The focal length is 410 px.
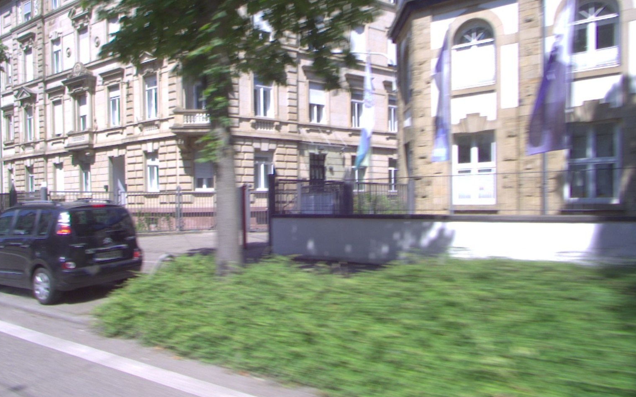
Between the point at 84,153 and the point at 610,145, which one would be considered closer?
the point at 610,145

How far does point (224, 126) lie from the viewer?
18.2ft

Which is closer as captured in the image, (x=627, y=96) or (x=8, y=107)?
(x=627, y=96)

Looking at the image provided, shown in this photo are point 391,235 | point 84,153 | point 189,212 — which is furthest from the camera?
point 84,153

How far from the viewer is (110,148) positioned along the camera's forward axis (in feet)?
75.3

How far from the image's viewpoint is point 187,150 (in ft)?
65.2

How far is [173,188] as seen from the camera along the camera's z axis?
66.0 ft

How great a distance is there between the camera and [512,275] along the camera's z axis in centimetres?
394

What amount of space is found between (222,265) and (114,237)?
271cm

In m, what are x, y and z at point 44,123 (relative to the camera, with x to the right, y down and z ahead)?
(-17.87, -4.75, 26.17)

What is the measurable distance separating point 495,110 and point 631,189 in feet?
13.7

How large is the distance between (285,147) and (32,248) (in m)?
15.8

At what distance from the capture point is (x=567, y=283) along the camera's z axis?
11.6 ft

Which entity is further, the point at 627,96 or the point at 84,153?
the point at 84,153

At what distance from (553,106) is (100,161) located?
22974mm

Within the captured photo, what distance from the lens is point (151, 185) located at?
21692 millimetres

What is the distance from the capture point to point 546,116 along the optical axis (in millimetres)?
8299

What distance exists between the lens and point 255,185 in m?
21.2

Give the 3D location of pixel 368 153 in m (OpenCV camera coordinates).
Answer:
(1.45, -1.26, 11.97)

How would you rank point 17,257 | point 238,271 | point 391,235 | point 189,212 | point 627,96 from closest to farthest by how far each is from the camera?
point 238,271
point 17,257
point 391,235
point 627,96
point 189,212

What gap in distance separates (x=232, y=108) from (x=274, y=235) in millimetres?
4862

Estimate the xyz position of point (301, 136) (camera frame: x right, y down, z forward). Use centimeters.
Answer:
(-95, -329, 2251)

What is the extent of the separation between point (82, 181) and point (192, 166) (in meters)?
9.39
